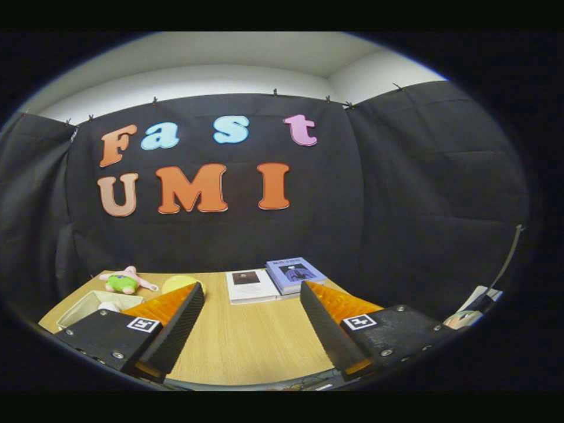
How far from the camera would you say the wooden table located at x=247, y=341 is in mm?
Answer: 391 millimetres
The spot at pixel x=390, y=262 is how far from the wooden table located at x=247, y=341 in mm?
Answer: 938 millimetres
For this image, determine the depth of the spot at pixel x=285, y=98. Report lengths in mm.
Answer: 1031 millimetres
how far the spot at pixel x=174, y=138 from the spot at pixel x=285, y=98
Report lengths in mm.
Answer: 735 millimetres
